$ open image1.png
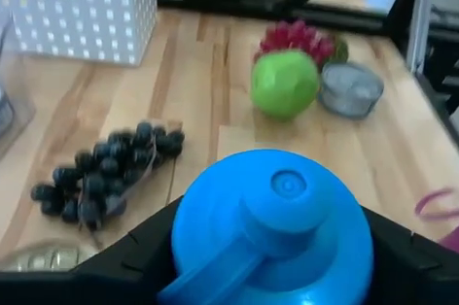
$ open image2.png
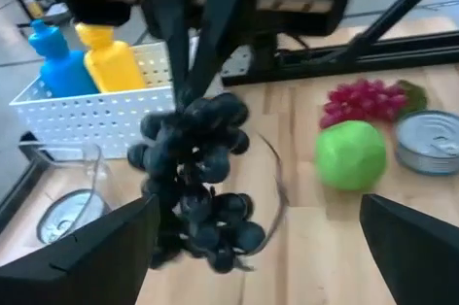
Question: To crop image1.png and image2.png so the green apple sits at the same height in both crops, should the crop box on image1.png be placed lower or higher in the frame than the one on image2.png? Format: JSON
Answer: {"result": "higher"}

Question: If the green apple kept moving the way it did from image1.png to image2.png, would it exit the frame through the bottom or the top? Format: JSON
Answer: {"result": "the bottom"}

